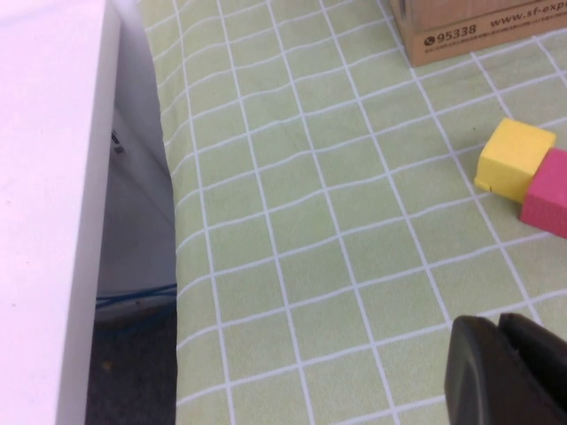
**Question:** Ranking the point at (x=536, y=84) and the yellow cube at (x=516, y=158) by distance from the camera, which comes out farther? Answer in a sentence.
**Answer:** The farther one is the point at (x=536, y=84).

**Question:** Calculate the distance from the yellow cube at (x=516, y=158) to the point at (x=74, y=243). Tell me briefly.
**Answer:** 323 mm or so.

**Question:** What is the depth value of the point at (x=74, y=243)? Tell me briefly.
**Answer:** Approximately 419 mm.

